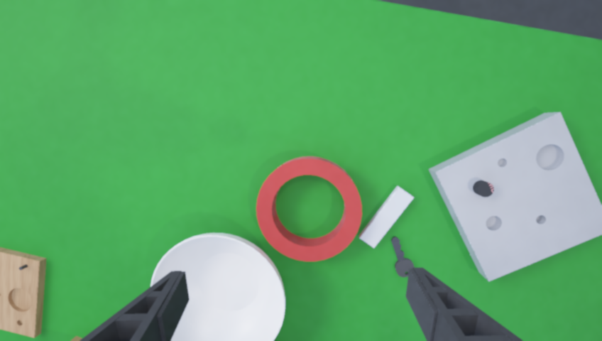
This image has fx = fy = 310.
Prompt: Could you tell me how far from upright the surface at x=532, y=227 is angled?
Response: Around 90°.

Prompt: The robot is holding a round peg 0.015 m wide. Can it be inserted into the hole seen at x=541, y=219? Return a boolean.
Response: False

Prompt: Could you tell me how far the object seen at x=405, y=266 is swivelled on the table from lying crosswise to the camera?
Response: Around 70°.

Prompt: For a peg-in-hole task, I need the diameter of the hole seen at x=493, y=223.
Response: Around 0.015 m.

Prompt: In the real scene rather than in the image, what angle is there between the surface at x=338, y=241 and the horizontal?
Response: Around 0°.

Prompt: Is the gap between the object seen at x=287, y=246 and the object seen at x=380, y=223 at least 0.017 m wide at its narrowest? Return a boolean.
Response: False

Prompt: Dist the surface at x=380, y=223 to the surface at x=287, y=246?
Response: Around 0.102 m.

